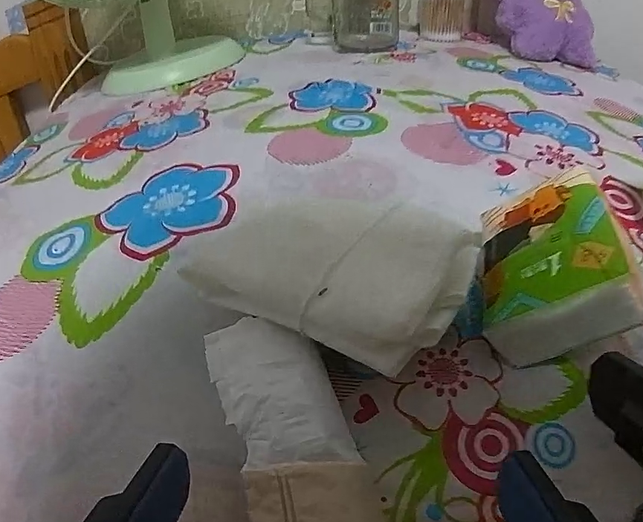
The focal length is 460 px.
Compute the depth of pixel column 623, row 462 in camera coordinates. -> approximately 4.5 inches
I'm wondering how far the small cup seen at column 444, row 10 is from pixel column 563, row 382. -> approximately 20.4 inches
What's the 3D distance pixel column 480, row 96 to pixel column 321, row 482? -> approximately 13.7 inches
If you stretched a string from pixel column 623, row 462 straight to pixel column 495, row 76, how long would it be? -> approximately 15.5 inches
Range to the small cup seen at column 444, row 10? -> approximately 19.8 inches
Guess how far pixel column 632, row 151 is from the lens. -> approximately 11.2 inches
